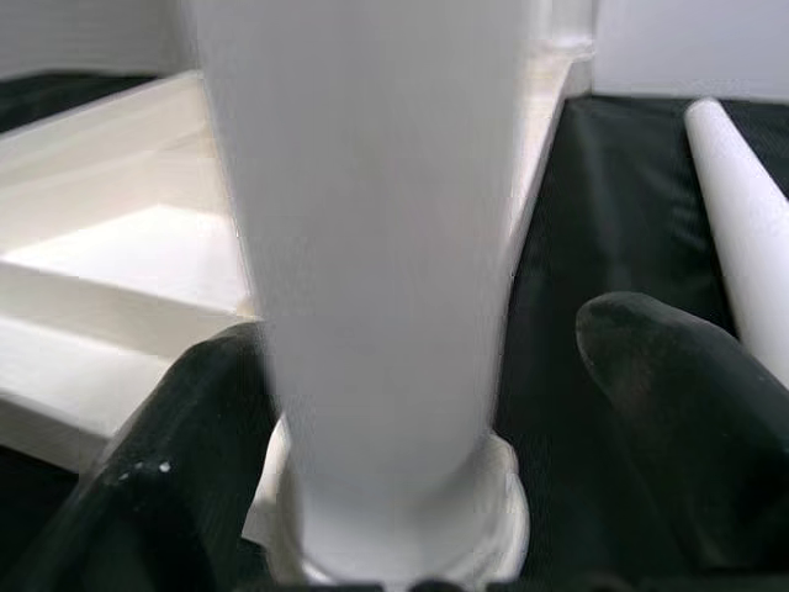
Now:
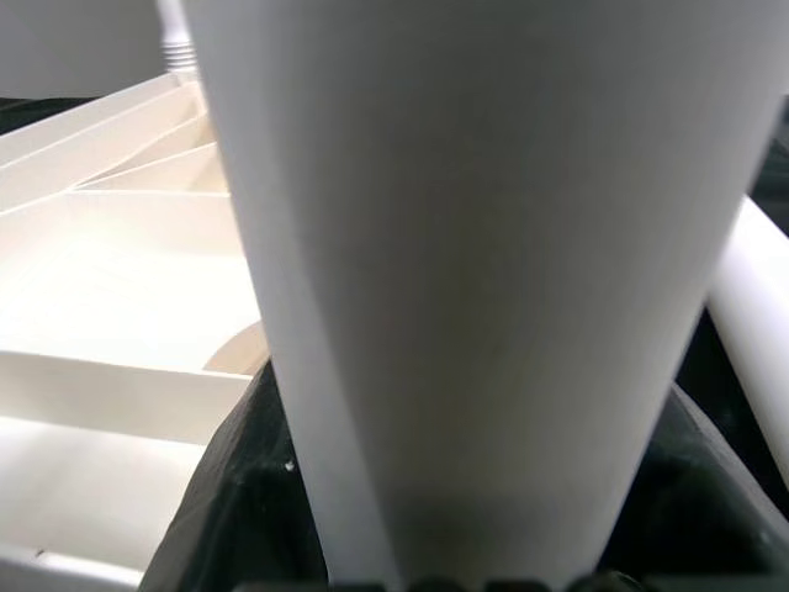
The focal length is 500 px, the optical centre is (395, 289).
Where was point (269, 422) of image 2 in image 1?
on the gripper
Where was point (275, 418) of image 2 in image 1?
on the gripper
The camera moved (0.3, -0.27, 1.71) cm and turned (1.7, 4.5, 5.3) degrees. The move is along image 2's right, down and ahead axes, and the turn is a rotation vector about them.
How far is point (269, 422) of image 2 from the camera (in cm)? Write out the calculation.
In image 1: it moves with the camera, so can't triangulate
Estimated depth ≈ 6.4 cm
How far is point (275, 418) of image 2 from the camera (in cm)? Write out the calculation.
In image 1: it moves with the camera, so can't triangulate
Estimated depth ≈ 6.4 cm
